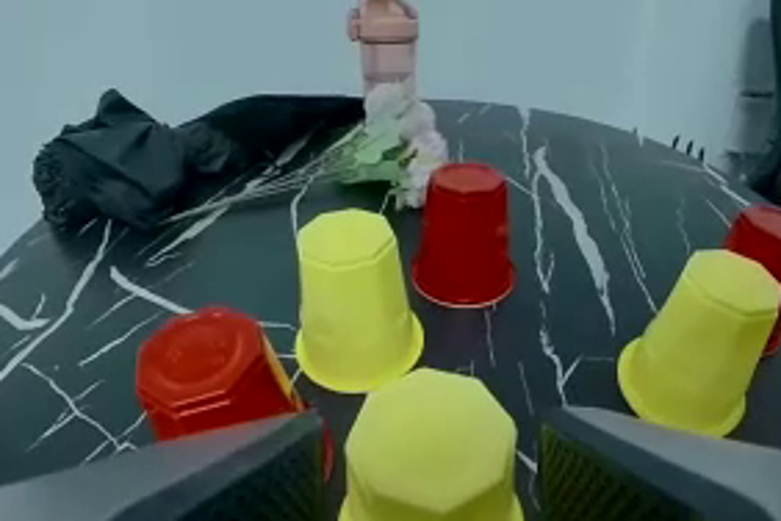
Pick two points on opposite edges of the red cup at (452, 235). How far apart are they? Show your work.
Actual size ≈ 5.4 cm
Edge pixels: (422, 235), (508, 235)
Apparent size = 508 - 422 = 86 px
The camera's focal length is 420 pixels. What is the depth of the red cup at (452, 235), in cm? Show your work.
Depth = focal length · actual size / apparent size = 420 · 5.4 / 86 = 26.4 cm
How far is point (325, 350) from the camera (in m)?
0.203
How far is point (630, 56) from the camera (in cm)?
95.3
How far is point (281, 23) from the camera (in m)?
0.609
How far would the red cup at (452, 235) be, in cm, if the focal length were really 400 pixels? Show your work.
Depth = focal length · actual size / apparent size = 400 · 5.4 / 86 = 25.1 cm
